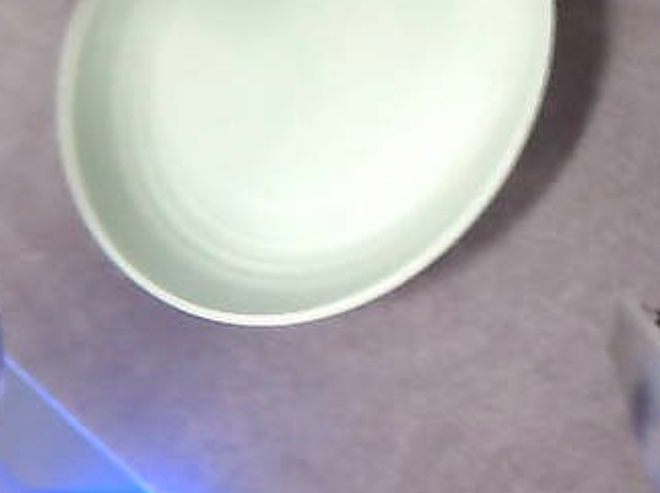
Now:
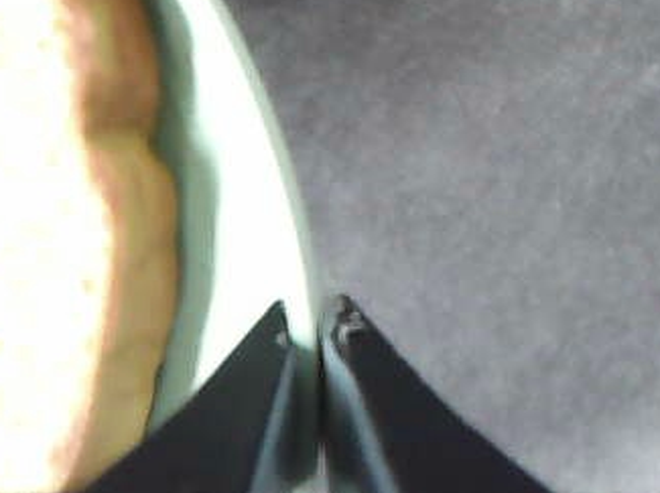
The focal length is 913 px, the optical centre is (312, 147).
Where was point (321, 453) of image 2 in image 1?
on the gripper
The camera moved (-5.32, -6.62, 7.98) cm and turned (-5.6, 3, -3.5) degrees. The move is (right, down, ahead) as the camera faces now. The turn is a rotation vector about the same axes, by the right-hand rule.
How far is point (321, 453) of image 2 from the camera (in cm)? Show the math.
In image 1: it moves with the camera, so can't triangulate
Estimated depth ≈ 11.8 cm
